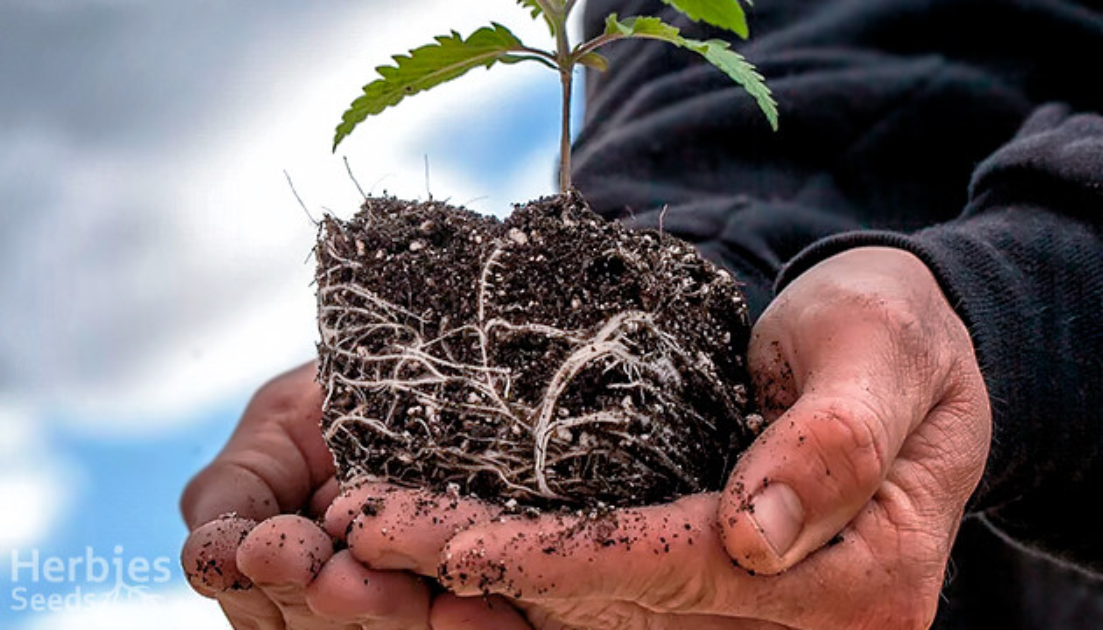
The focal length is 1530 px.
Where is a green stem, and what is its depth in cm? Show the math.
Location: (566, 93)
Edge pixels: (564, 193), (568, 6)
Size in the image = √((568 - 564)² + (193 - 6)²) = 187 px
True size ≈ 4.1 cm
Distance = focal length × true size / size in the image = 1530 × 4.1 / 187 = 33.5 cm
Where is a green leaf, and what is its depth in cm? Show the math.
Location: (431, 70)
Edge pixels: (337, 128), (512, 34)
Size in the image = √((512 - 337)² + (128 - 34)²) = 199 px
True size ≈ 4.3 cm
Distance = focal length × true size / size in the image = 1530 × 4.3 / 199 = 33.1 cm
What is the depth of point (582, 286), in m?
0.318
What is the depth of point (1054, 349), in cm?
40.5
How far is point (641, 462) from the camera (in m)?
0.312
